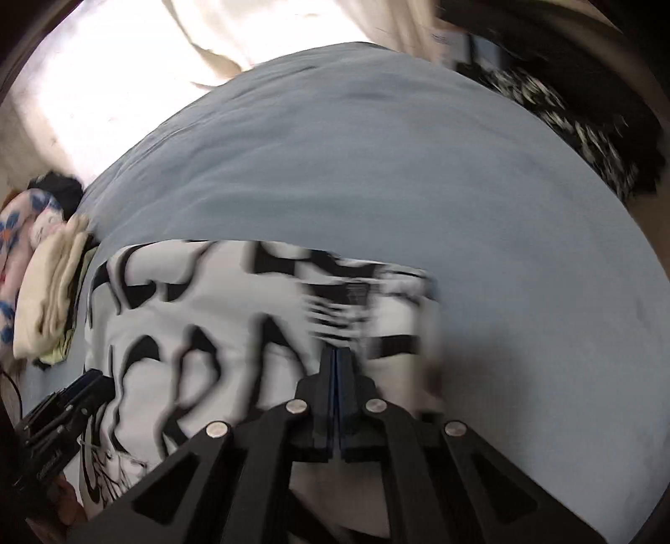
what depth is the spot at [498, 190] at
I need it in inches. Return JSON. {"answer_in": 6.5}
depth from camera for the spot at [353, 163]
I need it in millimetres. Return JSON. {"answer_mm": 220}
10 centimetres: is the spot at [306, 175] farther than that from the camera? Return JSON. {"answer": true}
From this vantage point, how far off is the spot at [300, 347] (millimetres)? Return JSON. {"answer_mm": 119}
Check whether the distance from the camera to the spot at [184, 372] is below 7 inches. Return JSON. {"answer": true}
